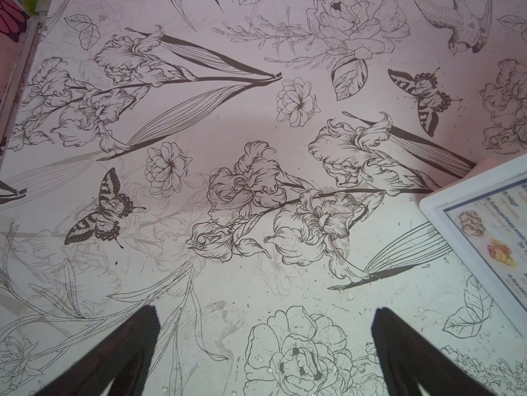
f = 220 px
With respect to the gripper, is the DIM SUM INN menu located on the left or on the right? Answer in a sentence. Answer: It's right for the DIM SUM INN menu.
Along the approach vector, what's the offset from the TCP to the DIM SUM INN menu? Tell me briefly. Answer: Close to 3.5 inches.
